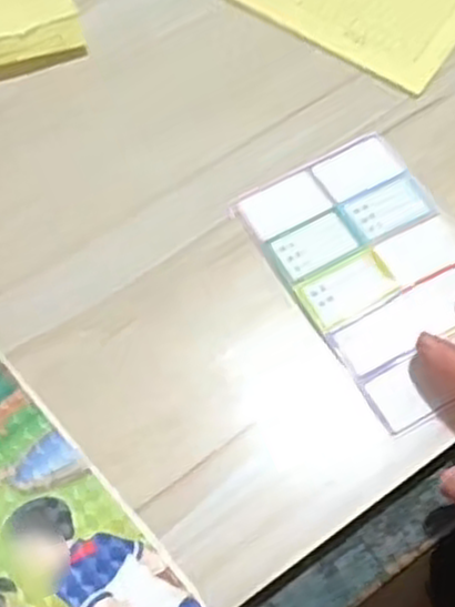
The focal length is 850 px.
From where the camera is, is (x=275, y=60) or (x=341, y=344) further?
(x=275, y=60)

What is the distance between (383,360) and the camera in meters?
0.396

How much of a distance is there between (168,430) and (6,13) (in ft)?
0.856

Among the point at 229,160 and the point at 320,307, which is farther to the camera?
the point at 229,160

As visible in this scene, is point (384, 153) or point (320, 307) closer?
point (320, 307)

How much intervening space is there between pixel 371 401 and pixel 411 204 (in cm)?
10.9

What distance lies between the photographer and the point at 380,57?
48.7 cm

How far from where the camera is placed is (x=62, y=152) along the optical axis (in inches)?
19.16

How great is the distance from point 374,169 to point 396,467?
16.0cm

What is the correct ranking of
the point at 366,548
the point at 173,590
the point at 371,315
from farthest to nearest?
1. the point at 371,315
2. the point at 366,548
3. the point at 173,590

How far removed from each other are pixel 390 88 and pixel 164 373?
207 millimetres

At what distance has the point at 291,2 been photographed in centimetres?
50.6

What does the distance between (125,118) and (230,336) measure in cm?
15.7

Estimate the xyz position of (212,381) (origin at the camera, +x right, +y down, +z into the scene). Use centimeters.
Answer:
(-0.7, 3.7, 40.1)

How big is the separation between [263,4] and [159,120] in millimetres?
89

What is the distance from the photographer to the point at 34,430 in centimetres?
35.7

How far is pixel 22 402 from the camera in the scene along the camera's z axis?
362 millimetres

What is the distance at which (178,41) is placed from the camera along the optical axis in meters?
0.507

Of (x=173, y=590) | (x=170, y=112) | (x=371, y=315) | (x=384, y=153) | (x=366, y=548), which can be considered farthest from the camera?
(x=170, y=112)

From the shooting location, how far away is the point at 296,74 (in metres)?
0.492

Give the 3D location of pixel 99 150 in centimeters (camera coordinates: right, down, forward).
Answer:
(-7.0, -8.3, 49.2)

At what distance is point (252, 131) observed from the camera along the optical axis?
486mm

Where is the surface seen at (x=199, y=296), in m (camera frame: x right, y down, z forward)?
(-0.013, -0.003, 0.423)
